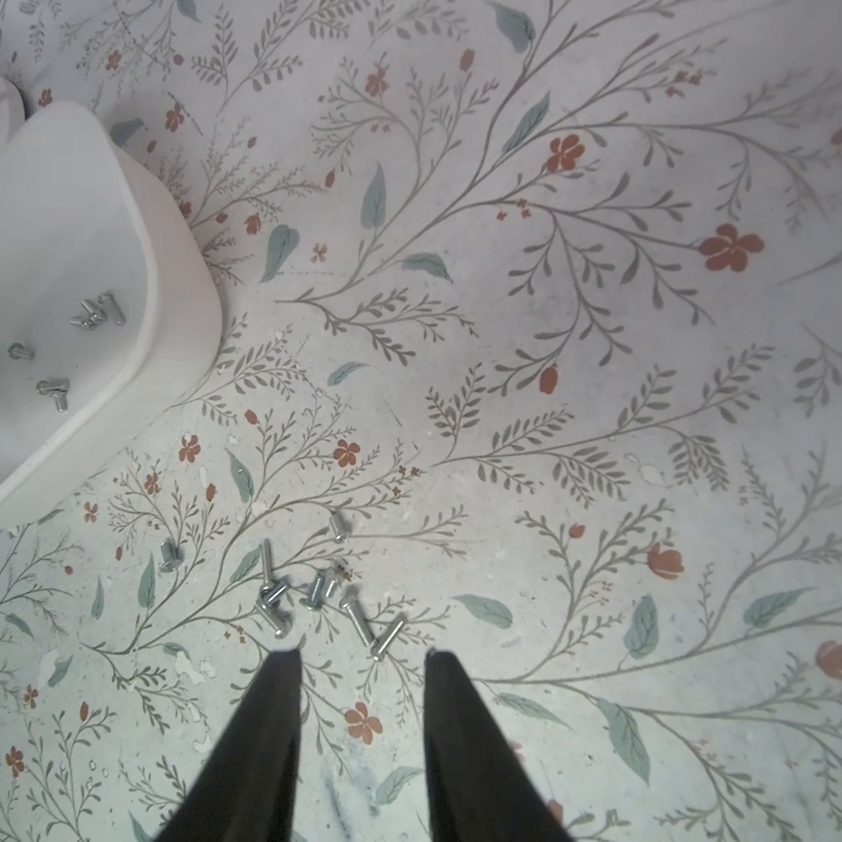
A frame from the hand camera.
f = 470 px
How far to the side of the end effector does the screw at <396, 626> lie?
1.6 cm to the right, approximately.
How much more forward travel do the fingers need to be level with the screw at <396, 626>?
About 9.6 cm along the axis.
